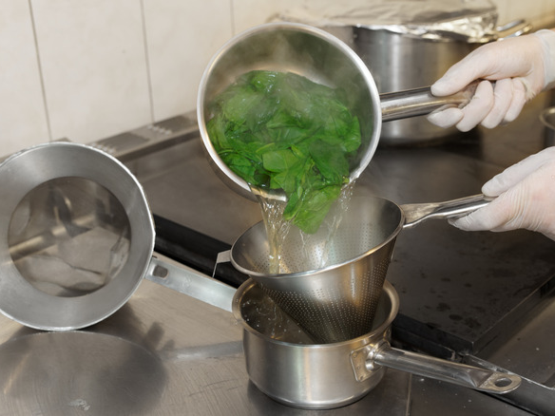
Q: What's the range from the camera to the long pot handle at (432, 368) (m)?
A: ~0.966 metres
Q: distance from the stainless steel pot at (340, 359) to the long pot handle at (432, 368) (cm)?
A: ~8.5 centimetres
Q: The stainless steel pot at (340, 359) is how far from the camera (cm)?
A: ~97.8 centimetres
